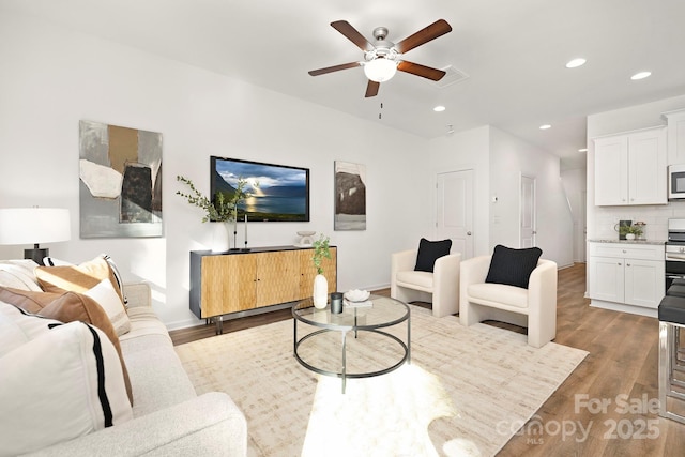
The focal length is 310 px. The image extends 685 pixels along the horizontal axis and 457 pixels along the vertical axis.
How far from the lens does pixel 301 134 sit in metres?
4.21

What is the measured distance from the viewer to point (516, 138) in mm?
5867

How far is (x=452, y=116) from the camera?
15.8 feet

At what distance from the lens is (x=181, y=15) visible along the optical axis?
2502 mm

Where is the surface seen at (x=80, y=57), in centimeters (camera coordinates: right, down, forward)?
(-229, -150, 275)

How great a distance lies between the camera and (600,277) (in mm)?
4176

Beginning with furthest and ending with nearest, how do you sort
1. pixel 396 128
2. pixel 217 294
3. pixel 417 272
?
pixel 396 128
pixel 417 272
pixel 217 294

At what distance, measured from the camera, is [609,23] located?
2.54m

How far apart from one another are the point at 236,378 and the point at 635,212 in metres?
5.46

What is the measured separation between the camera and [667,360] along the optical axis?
1.79 meters

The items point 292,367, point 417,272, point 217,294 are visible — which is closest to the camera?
point 292,367

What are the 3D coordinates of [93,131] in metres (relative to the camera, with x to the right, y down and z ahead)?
(-2.20, -0.86, 2.78)

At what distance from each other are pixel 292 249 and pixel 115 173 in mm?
1850

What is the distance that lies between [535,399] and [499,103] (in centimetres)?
371

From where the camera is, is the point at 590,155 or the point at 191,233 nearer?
the point at 191,233

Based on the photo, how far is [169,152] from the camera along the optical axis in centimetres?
318

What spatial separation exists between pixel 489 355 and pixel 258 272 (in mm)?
2320

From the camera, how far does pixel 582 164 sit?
797cm

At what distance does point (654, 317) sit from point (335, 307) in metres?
4.02

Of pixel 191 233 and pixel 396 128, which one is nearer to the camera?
pixel 191 233

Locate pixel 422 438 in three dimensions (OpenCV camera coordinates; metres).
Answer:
(0.40, 1.06, 1.58)

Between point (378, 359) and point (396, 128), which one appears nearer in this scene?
point (378, 359)

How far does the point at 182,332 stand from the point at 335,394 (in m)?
1.95
